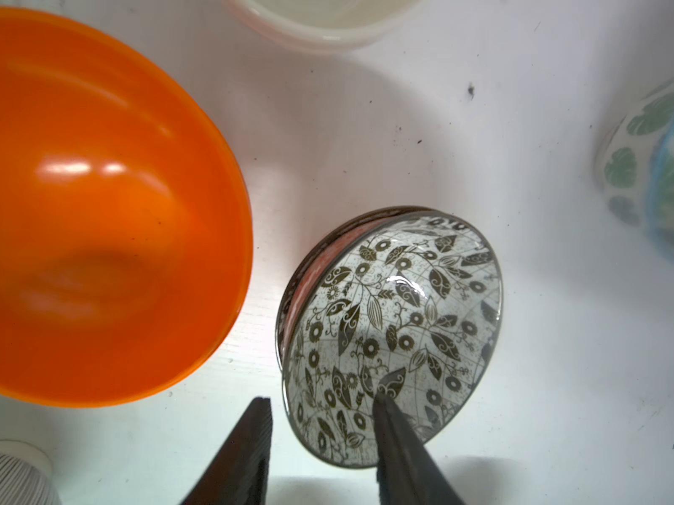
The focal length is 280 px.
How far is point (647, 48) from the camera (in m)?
0.188
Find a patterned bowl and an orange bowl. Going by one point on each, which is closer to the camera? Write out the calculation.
Patterned bowl: pixel (397, 314), depth ≈ 17.4 cm
Orange bowl: pixel (77, 209), depth ≈ 12.5 cm
Comparison: 12.5 < 17.4
Closer to the camera: orange bowl
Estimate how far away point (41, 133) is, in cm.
10.2
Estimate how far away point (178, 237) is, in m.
0.141
